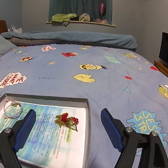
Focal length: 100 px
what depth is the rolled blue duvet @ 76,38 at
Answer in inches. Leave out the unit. 41.5
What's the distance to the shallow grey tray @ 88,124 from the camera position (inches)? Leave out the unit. 8.1
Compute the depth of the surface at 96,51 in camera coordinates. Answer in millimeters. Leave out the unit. 849
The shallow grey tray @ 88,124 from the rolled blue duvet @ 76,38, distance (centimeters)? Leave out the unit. 105.3
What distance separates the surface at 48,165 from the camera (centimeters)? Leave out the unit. 13.1
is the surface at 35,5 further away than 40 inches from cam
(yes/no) Yes.
